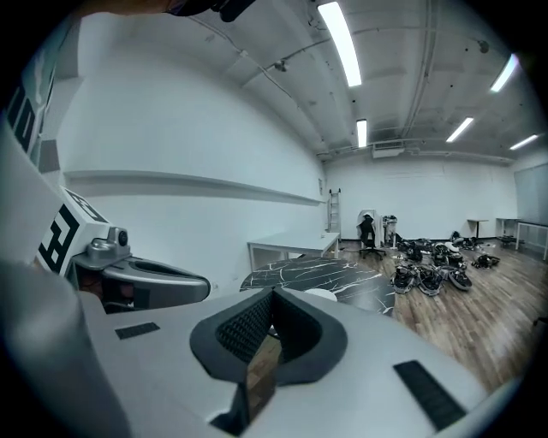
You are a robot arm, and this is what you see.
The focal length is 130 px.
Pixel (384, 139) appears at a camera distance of 2937 mm.
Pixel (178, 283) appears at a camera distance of 102 mm.
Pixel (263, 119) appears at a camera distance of 1819 mm.
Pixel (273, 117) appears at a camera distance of 2057 mm.
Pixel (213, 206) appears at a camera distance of 1322 mm.
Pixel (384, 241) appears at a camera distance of 2194 mm.
